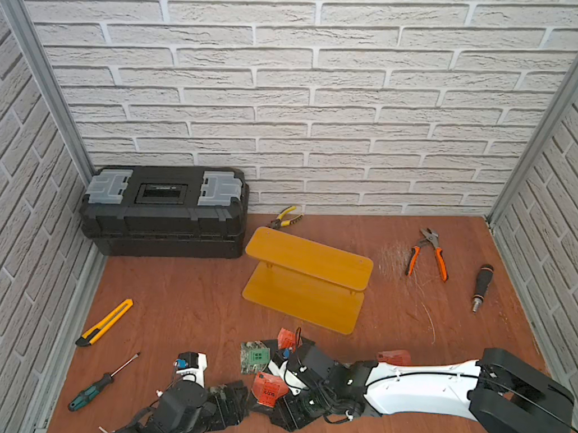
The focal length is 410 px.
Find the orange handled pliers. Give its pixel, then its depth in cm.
(429, 237), 116.7 cm
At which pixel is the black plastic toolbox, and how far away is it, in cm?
(142, 210), 100.7 cm
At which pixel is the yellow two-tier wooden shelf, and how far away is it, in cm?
(297, 276), 94.2 cm
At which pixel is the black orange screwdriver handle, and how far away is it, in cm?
(485, 276), 107.8 cm
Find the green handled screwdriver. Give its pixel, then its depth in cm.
(84, 397), 85.8 cm
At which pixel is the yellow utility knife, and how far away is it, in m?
(90, 336), 0.961 m
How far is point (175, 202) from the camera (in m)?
1.011
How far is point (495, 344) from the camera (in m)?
0.971
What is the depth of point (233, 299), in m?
1.047
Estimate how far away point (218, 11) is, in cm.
83.2
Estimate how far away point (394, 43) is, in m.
0.877
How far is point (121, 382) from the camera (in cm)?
91.1
